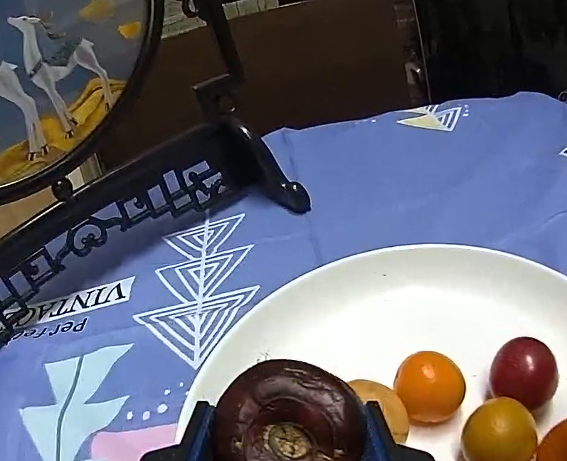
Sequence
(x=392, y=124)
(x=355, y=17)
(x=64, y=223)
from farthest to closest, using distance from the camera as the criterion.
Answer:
(x=355, y=17) → (x=392, y=124) → (x=64, y=223)

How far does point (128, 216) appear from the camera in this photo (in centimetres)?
40.0

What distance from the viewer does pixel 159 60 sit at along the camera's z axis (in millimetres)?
1024

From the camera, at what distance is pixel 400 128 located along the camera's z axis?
20.90 inches

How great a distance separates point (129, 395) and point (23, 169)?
212mm

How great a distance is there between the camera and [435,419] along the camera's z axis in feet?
0.615

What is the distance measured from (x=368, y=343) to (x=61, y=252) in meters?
0.286

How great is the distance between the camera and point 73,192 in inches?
14.15

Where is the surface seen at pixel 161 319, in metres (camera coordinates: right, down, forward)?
(-0.096, 0.068, 0.330)

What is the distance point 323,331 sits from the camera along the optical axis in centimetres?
26.3

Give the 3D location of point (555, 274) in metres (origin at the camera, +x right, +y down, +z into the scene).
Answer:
(0.167, 0.020, 0.231)

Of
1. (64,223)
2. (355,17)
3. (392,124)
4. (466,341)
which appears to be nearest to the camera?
(466,341)

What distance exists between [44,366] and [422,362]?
0.297 m

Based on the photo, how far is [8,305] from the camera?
1.136ft

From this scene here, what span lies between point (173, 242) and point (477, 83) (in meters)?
0.925

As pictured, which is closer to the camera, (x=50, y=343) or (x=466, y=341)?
(x=466, y=341)

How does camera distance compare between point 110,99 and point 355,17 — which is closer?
point 110,99

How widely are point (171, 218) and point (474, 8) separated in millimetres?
921

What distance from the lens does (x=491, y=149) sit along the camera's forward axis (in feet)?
1.440

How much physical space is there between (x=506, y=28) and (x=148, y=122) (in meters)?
0.948

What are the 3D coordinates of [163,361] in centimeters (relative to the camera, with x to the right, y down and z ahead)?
(-8.5, 9.0, 29.1)

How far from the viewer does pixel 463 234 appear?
333 millimetres

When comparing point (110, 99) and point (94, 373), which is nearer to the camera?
point (94, 373)
